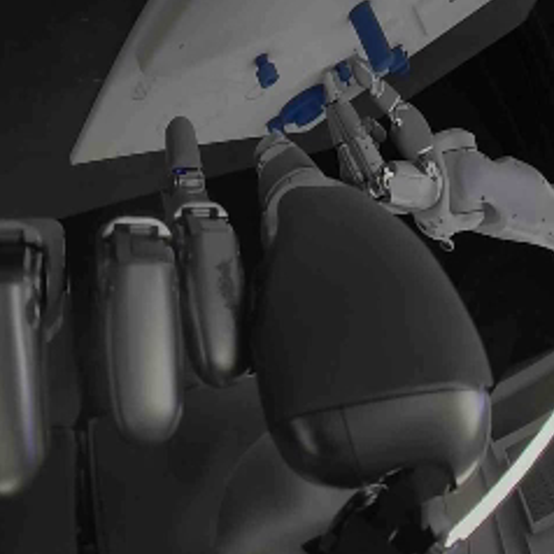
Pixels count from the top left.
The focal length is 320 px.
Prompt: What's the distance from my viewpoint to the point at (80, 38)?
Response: The camera is 10.0cm from the point at (80, 38).

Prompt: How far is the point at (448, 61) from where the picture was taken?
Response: About 51.2cm from the camera.

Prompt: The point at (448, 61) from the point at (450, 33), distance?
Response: About 20.5cm.

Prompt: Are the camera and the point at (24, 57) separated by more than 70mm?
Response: yes

